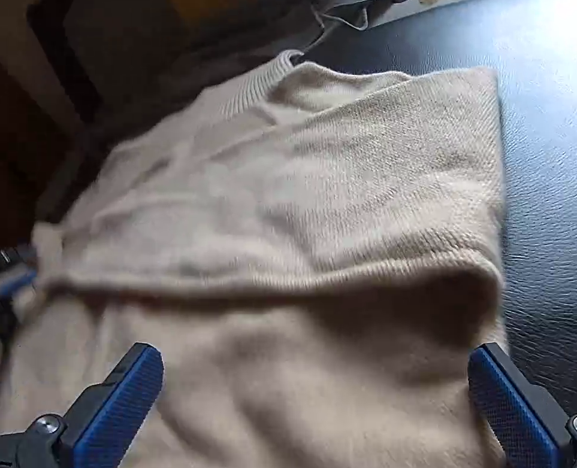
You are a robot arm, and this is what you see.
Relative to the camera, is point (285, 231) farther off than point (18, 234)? no
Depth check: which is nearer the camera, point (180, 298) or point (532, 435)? point (532, 435)
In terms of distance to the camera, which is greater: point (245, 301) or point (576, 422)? point (245, 301)
